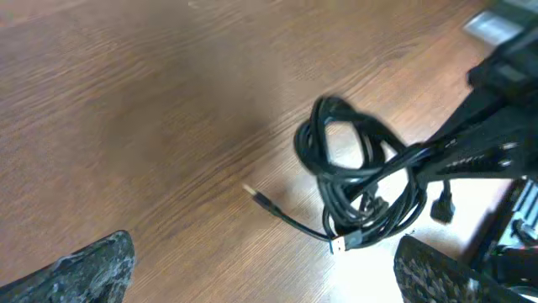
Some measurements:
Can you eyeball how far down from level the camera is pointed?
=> 66°.
